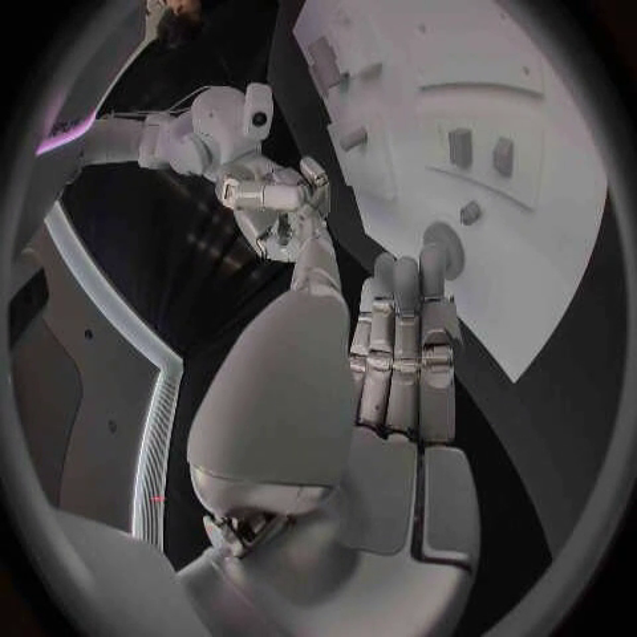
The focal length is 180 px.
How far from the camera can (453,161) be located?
0.093 metres

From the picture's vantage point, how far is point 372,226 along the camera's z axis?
14.56 inches

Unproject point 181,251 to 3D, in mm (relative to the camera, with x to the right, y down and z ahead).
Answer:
(-1067, -412, 1102)

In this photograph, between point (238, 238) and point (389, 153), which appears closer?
point (389, 153)

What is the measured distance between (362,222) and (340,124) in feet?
0.679

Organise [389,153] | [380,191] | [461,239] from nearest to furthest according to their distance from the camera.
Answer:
1. [461,239]
2. [389,153]
3. [380,191]

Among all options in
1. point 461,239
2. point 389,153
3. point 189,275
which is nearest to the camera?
point 461,239

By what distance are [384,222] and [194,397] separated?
1.673m

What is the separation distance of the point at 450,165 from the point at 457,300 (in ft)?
0.500

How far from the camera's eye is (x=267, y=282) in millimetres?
1571

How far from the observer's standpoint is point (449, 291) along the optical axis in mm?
216

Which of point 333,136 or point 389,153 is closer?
point 389,153

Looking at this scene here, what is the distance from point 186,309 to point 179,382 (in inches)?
25.05

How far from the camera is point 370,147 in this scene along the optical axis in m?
0.194

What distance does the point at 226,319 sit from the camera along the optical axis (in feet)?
5.321

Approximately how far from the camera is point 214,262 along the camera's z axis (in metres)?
1.298

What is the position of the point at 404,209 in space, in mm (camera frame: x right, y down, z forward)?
(122, -127, 225)

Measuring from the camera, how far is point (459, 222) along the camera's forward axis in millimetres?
141

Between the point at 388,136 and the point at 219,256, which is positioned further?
the point at 219,256

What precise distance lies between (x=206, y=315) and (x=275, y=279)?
73.6 cm

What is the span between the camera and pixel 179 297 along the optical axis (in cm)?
132.0

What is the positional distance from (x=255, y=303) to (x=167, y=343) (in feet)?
3.621

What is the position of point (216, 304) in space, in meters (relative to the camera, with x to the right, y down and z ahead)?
(-0.957, -0.103, 1.509)
